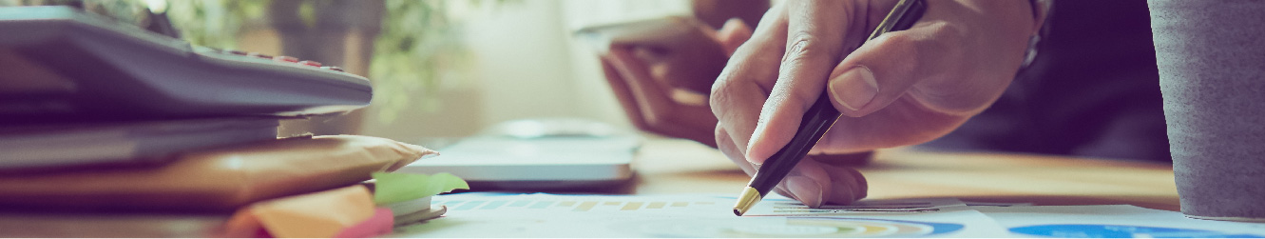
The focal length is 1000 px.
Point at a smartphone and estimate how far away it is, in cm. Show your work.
Pixel: (667, 49)
Edges: (576, 30), (723, 64)
Span in the image = sqrt((723 - 576)^2 + (64 - 30)^2) = 151 px
Physical span: about 11.0 cm
Distance = focal length * physical span / span in the image = 1000 * 11.0 / 151 = 72.8 cm
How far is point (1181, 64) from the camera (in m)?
0.32
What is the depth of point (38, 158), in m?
0.28
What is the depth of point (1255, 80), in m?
0.31
